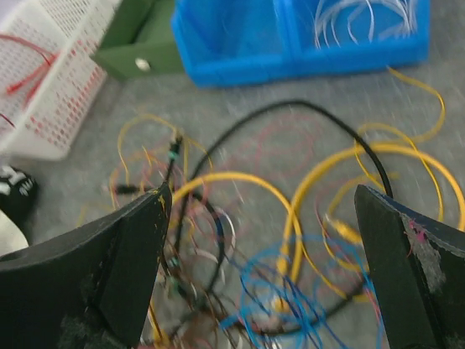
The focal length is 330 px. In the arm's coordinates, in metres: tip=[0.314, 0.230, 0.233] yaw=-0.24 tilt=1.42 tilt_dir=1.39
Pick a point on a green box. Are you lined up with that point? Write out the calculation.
Green box: pixel (138, 47)
Spot straight below the gripper: (339, 275)
Offset right in the image ~ -0.250 m
Offset up in the image ~ 0.332 m
Image right, in the arm's axes = (cos(yaw), sin(yaw)) = (cos(-0.24), sin(-0.24)) = (0.971, -0.238)
Image up, in the arm's axes = (-sin(yaw), cos(yaw)) = (0.238, 0.971)
Move = offset right * image right + offset up * image up = -0.250 * (0.971, -0.238) + 0.332 * (0.238, 0.971) = (-0.164, 0.382) m
New position = tip + move = (0.314, 0.230) + (-0.164, 0.382) = (0.150, 0.612) m
Distance to move = sqrt((-0.164)**2 + 0.382**2) = 0.416 m
Lined up (within 0.02 m)? 0.416 >= 0.02, so no
